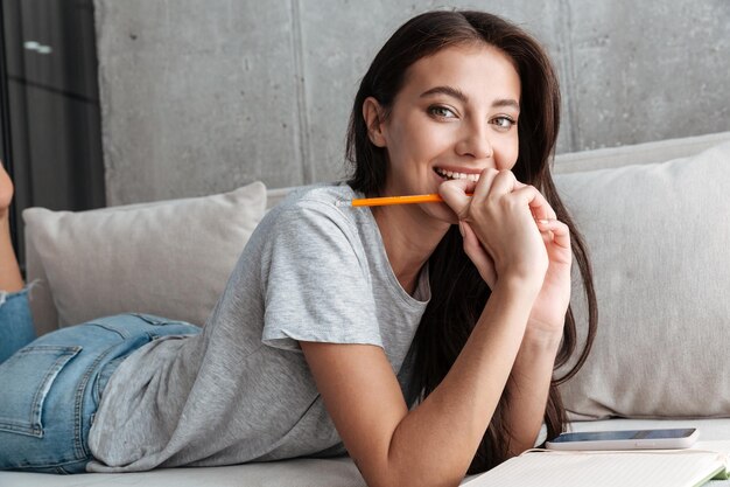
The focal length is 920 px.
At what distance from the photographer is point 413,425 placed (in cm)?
118

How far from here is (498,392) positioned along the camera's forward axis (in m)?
1.18

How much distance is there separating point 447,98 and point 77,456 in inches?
34.9

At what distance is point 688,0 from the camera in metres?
2.36

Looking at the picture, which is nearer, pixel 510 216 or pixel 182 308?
pixel 510 216

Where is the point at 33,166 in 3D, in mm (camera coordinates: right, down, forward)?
(-1157, -268, 3213)

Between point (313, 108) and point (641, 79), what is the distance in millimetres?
977

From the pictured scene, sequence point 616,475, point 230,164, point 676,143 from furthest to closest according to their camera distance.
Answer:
point 230,164
point 676,143
point 616,475

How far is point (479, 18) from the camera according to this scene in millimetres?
1521

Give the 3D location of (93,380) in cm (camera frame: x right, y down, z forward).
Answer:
(-49, 25, 167)

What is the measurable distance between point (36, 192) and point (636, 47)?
2.06m

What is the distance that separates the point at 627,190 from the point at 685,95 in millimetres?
764

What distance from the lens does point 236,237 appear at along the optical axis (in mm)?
2172

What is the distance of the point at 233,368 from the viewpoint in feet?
4.81

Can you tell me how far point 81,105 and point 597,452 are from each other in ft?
8.54

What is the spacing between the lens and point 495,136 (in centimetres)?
144

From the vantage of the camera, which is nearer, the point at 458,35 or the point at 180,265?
the point at 458,35

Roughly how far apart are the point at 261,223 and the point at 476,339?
16.7 inches

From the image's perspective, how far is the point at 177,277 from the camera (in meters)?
2.18

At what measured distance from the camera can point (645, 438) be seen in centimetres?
118

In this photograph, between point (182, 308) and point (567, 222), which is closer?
point (567, 222)

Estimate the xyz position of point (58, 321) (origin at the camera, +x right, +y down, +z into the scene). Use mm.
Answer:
(-795, 203, 2393)

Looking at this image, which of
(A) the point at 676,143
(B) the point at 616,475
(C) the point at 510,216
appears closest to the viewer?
(B) the point at 616,475
